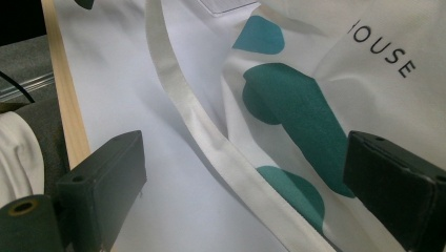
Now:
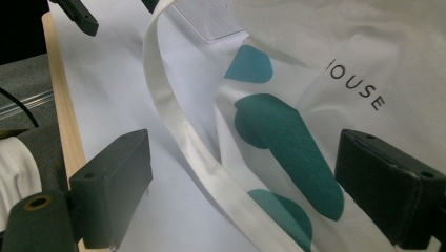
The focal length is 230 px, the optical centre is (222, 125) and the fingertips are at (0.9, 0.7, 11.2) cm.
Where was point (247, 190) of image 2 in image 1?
[256, 166]
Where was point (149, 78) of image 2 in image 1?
[152, 45]
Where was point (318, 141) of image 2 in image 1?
[336, 111]
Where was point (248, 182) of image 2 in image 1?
[257, 157]
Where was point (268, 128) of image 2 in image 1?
[281, 99]
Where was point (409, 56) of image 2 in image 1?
out of view
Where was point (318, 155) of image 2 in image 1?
[336, 127]
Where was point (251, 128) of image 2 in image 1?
[262, 100]
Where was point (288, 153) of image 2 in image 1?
[302, 126]
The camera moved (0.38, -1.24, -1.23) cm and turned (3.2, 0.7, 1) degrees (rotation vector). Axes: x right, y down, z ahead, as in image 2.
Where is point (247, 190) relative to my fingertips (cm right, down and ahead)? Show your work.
Match in image 1: (256, 166)
Lens distortion: small
With the camera's turn undone = (256, 166) rotated by (-3.2, -0.7, -1) degrees = (254, 179)
Disparity in y = 179 − 190 = -11 px
Pixels from centre = 179 − 125 = 54 px
Depth = (focal length × move down − pixels from centre × move ahead) / disparity = (230 × (-1.24) − 54 × (-1.23)) / (-11) = (-285.2 − (-66.42)) / (-11) = -218.78 / (-11) = 19.9 cm
Right of the camera = (x − centre x) × depth / focal length = (247 − 222) × 19.9 / 230 = 2.2 cm
Down from the camera = (y − centre y) × depth / focal length = (190 − 125) × 19.9 / 230 = 5.6 cm
From the fingertips = (right, down, depth) − fingertips = (2.2, 5.6, 19.9) − (0.9, 0.7, 11.2) = (1.3, 4.9, 8.7) cm
Between the fingers? no
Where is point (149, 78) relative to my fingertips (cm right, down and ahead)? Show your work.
Match in image 1: (152, 45)
Lens distortion: small
With the camera's turn undone = (152, 45) rotated by (-3.2, -0.7, -1) degrees = (149, 60)
Disparity in y = 60 − 78 = -18 px
Pixels from centre = 60 − 125 = -65 px
Depth = (focal length × move down − pixels from centre × move ahead) / disparity = (230 × (-1.24) − (-65) × (-1.23)) / (-18) = (-285.2 − 79.95) / (-18) = -365.15 / (-18) = 20.3 cm
Right of the camera = (x − centre x) × depth / focal length = (149 − 222) × 20.3 / 230 = -6.4 cm
Down from the camera = (y − centre y) × depth / focal length = (78 − 125) × 20.3 / 230 = -4.1 cm
From the fingertips = (right, down, depth) − fingertips = (-6.4, -4.1, 20.3) − (0.9, 0.7, 11.2) = (-7.3, -4.8, 9.1) cm
Between the fingers? no
